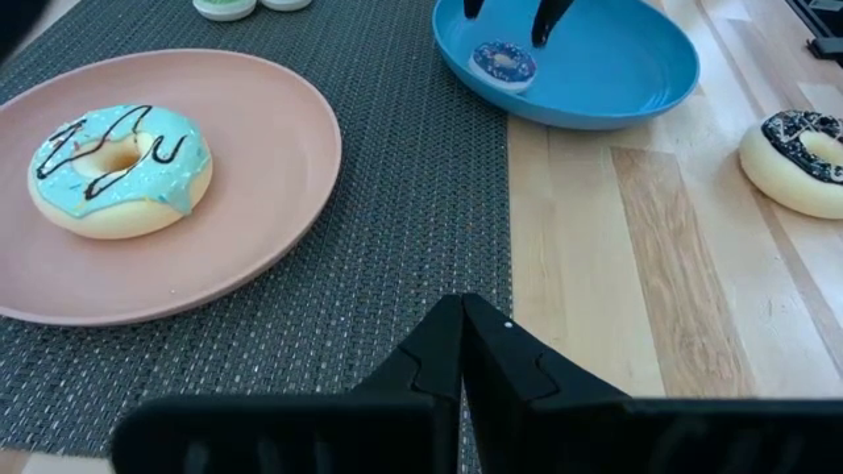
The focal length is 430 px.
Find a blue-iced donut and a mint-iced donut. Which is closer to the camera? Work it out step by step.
Blue-iced donut: pixel (502, 63), depth: about 28.8 cm
Mint-iced donut: pixel (121, 169), depth: about 21.0 cm
Compare the depths: 21.0 < 28.8
Closer: mint-iced donut
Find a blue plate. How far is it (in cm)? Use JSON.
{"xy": [619, 61], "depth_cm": 33.3}
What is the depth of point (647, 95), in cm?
30.3
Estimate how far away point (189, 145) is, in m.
0.21
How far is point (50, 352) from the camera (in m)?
0.18
